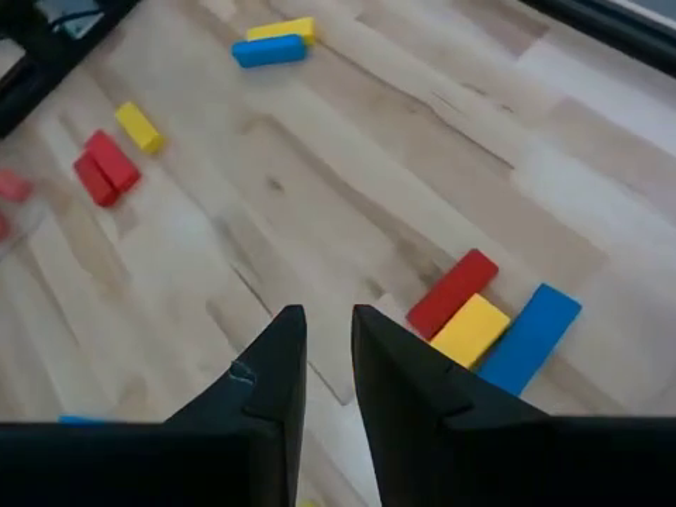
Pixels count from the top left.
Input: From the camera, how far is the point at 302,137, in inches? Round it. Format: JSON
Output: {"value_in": 18}
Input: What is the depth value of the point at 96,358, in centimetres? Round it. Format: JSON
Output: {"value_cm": 44}
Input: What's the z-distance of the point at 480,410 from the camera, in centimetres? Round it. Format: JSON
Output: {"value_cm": 6}
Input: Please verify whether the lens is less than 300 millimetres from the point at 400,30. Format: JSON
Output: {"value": false}
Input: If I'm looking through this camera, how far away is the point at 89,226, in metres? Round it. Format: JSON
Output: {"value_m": 0.49}
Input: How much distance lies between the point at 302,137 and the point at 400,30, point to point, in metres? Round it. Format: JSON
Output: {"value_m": 0.14}
